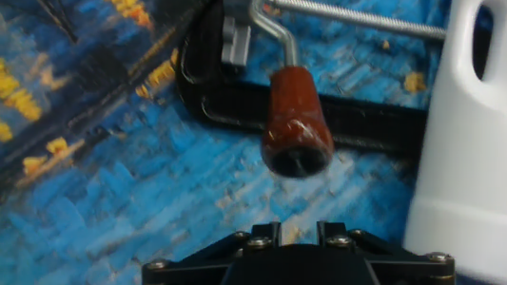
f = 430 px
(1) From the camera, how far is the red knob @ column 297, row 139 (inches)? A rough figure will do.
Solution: 9 inches
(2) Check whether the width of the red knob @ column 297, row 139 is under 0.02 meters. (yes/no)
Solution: no
